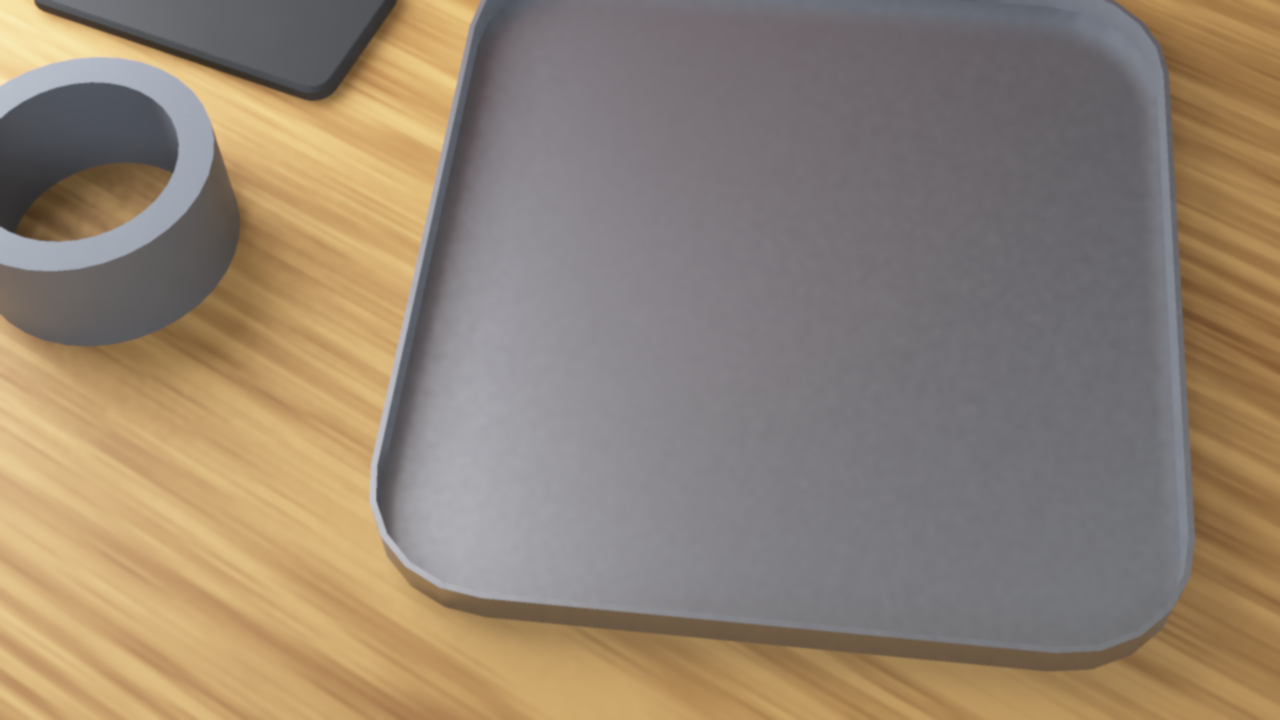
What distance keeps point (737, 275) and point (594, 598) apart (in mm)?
145

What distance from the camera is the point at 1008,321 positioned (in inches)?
26.99

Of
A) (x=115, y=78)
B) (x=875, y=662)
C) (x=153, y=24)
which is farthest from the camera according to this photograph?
(x=153, y=24)

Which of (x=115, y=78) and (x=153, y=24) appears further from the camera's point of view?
(x=153, y=24)

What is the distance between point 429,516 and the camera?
0.65 meters

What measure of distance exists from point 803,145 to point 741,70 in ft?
0.15

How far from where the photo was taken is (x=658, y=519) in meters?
0.64

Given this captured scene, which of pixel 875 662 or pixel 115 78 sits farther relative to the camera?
pixel 115 78

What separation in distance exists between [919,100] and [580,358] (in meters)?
0.18

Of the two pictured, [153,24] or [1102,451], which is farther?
[153,24]

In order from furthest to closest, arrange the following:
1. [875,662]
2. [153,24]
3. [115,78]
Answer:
[153,24]
[115,78]
[875,662]

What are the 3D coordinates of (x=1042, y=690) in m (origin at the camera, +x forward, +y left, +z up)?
(0.608, -0.133, -0.109)

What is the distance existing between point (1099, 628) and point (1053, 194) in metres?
0.18

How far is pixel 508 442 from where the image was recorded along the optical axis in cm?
66.1

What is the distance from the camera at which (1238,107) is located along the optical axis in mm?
744

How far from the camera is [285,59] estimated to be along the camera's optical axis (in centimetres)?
75.8

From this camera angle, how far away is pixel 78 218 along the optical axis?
72.5 centimetres

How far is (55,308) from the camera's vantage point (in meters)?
0.67

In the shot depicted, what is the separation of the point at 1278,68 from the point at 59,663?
52.6cm

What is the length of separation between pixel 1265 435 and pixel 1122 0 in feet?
0.71

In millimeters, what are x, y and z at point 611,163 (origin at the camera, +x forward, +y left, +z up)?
(731, 11, 78)

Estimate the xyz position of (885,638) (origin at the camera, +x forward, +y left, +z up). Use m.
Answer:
(0.605, -0.081, -0.091)

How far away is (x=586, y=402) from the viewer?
670mm
